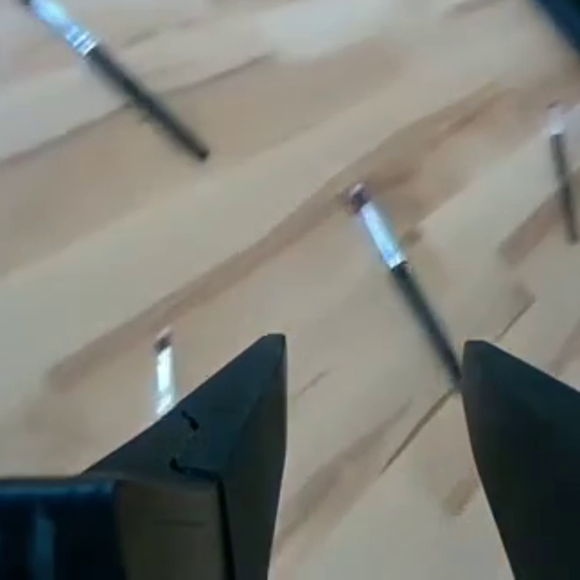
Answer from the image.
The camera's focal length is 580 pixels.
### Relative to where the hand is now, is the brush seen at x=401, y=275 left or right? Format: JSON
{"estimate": "right"}

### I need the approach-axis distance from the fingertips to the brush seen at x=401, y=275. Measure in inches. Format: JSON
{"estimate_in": 8.8}

